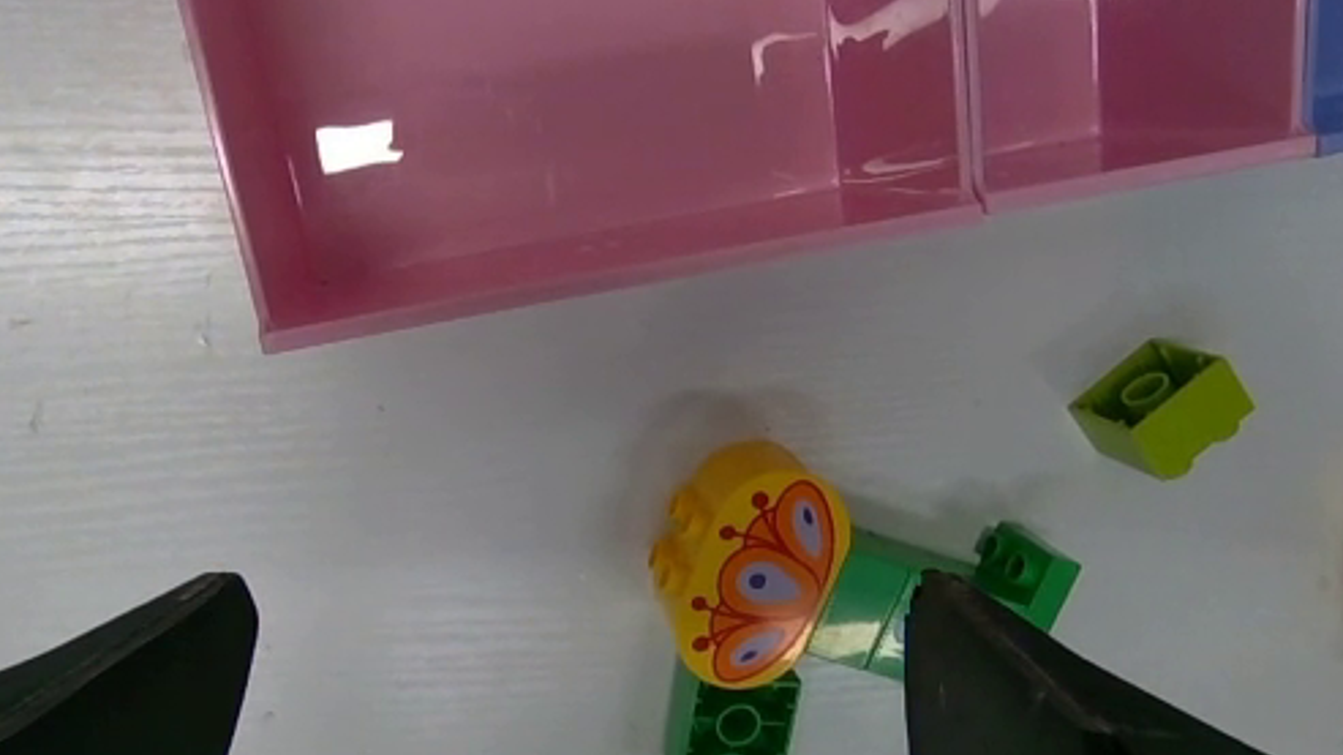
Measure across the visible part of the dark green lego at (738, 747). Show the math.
Real span ≈ 3.4 cm
Edge pixels: (669, 741), (786, 752)
Apparent span = √((786 − 669)² + (752 − 741)²) = 118 px
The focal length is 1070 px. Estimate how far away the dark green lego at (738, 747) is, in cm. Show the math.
Distance = focal length × real span ÷ apparent span = 1070 × 3.4 ÷ 118 = 30.8 cm
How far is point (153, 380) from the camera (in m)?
0.281
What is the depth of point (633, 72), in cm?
27.1
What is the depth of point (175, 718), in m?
0.121
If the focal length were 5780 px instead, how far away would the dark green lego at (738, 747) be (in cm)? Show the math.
Distance = focal length × real span ÷ apparent span = 5780 × 3.4 ÷ 118 = 166.5 cm
